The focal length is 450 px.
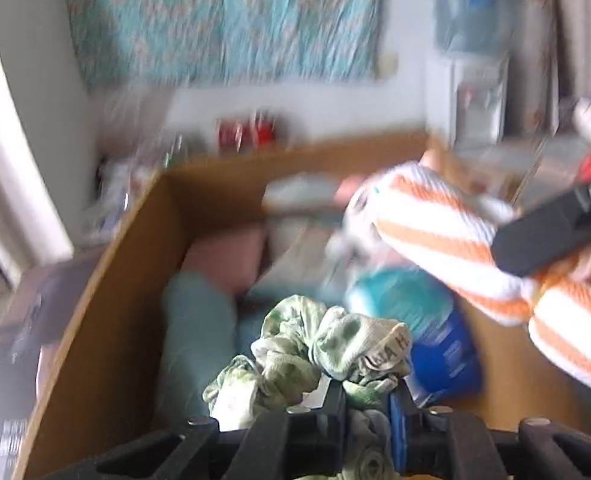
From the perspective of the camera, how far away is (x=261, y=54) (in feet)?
5.782

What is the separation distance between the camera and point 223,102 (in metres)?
1.873

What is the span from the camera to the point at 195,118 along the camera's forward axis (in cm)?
189.9

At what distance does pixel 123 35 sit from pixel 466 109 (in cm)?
145.2

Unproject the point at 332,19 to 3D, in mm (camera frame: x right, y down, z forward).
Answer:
(123, -904, 1688)

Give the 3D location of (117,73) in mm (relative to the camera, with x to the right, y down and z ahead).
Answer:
(-786, -726, 1762)

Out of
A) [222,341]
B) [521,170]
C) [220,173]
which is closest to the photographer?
[222,341]

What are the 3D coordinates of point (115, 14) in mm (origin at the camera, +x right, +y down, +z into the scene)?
(-786, -952, 1627)

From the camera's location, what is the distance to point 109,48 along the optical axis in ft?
5.580

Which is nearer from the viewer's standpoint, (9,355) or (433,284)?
(433,284)

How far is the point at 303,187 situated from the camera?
463 mm

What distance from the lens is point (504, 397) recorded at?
22.9 centimetres

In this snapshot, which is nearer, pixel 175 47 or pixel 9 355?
pixel 9 355

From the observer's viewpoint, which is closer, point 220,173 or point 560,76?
point 220,173

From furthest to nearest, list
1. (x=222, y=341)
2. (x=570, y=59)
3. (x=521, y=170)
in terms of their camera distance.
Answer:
(x=570, y=59) → (x=521, y=170) → (x=222, y=341)

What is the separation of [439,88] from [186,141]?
1.092m

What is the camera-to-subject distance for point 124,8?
1618 mm

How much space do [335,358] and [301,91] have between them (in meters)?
1.852

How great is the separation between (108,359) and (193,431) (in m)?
0.240

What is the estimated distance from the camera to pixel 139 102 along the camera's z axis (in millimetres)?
1831

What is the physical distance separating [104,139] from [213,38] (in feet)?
2.107

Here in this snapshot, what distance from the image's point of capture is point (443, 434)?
0.290 ft

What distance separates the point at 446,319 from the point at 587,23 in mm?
1852
